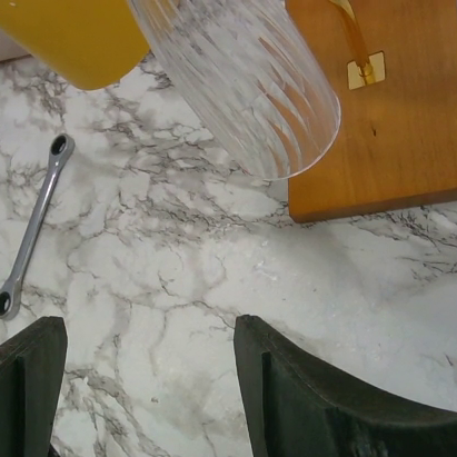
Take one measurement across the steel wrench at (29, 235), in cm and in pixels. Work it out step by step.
Actual span: about 23.2 cm
Edges: (1, 319), (64, 134)
Apparent span = sqrt((64 - 1)^2 + (319 - 134)^2) = 195 px
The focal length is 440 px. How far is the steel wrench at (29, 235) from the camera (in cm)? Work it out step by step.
Depth = focal length * actual span / apparent span = 440 * 23.2 / 195 = 52.3 cm
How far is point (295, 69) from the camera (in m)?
0.171
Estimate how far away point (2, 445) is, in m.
0.093
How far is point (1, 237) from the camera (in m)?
0.561
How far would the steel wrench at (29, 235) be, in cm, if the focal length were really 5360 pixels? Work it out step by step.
Depth = focal length * actual span / apparent span = 5360 * 23.2 / 195 = 637.7 cm
